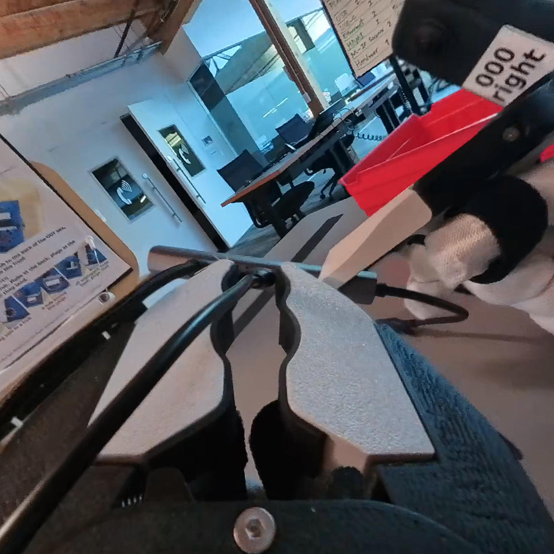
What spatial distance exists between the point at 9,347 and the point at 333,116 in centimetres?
301.5

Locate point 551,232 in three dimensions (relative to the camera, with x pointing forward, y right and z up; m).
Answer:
(0.156, 0.116, 0.018)

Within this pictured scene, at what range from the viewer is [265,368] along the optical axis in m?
0.387

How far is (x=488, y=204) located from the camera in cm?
13.4

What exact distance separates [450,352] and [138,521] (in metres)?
0.258

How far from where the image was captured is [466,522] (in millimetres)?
54

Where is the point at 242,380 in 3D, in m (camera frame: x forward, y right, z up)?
(0.393, -0.041, -0.121)

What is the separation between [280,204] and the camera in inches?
119.84

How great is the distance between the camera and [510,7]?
6.60 inches

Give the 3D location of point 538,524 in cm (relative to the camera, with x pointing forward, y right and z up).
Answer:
(5.4, 4.0, -3.8)

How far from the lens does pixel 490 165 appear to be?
0.134 meters

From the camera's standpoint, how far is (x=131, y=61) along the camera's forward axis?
16.274 feet

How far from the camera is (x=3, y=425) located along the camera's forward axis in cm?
8.0

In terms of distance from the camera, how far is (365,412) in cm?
7.1
